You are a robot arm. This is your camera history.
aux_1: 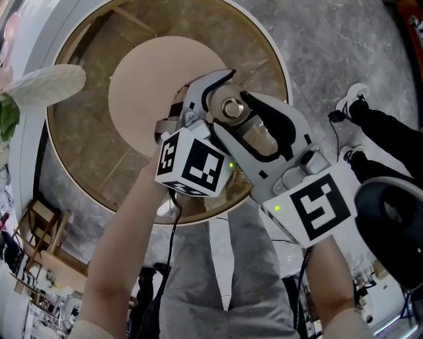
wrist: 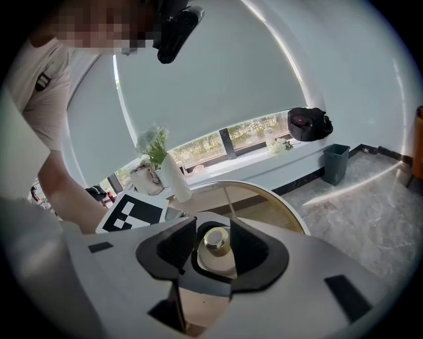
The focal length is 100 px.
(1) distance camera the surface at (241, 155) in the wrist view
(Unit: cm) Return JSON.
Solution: {"answer_cm": 94.6}
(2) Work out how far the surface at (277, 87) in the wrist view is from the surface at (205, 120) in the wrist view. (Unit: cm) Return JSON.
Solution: {"answer_cm": 73.1}
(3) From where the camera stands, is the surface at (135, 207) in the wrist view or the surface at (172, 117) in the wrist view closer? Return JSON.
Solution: {"answer": "surface at (135, 207) in the wrist view"}
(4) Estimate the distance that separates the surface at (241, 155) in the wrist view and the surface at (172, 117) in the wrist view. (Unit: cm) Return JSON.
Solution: {"answer_cm": 73.5}
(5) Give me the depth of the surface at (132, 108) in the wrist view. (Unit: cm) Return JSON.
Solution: {"answer_cm": 77.6}
